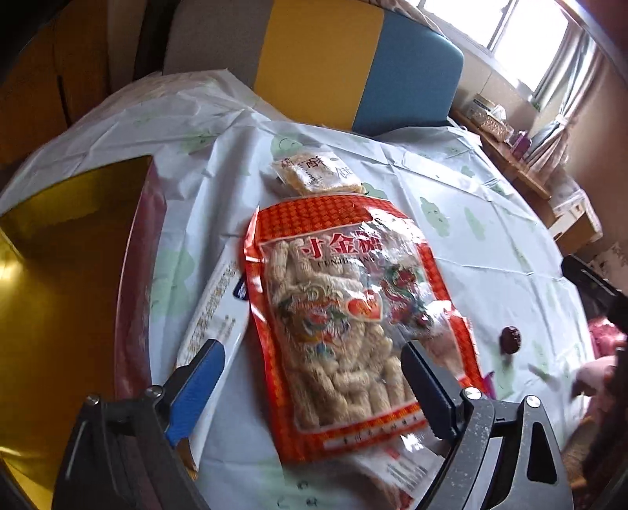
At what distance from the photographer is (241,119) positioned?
0.279 m

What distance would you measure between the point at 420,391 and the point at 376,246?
0.118 m

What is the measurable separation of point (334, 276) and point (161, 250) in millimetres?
140

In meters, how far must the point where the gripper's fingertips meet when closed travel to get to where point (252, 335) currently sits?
0.046

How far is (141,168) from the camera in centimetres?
15.5

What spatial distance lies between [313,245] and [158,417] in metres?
0.146

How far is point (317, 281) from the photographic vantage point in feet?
0.520

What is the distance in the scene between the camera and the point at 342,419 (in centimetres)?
11.8

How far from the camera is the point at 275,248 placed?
176mm

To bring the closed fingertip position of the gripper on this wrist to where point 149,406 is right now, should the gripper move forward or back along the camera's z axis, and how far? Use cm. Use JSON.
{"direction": "back", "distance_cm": 7.5}

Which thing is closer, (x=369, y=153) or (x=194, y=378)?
(x=194, y=378)

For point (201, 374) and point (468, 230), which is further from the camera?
point (468, 230)

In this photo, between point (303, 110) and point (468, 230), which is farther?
point (303, 110)

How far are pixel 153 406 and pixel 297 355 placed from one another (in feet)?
0.298

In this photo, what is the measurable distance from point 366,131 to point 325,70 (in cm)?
28.2

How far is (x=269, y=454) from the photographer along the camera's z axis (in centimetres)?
11.6

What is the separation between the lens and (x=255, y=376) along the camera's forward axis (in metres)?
0.141

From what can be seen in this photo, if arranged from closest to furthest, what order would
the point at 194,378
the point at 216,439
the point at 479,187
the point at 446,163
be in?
the point at 194,378
the point at 216,439
the point at 479,187
the point at 446,163

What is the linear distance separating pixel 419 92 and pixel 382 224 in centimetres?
84.6

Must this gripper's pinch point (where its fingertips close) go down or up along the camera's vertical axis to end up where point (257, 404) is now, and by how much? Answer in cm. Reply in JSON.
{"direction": "down", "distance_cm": 4.6}

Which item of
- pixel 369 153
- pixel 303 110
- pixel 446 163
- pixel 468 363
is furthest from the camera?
pixel 303 110

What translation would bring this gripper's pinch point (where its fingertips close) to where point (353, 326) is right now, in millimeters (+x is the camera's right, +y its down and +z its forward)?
(26, -2, 14)

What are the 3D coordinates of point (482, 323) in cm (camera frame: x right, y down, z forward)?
(18.9, 5.5, 21.5)

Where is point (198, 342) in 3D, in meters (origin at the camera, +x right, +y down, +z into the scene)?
(-0.071, 0.043, 0.135)

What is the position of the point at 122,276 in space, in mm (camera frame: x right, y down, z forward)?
(-100, 2, 99)

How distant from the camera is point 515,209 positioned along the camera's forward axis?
0.425 m

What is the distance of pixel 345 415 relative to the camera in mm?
119
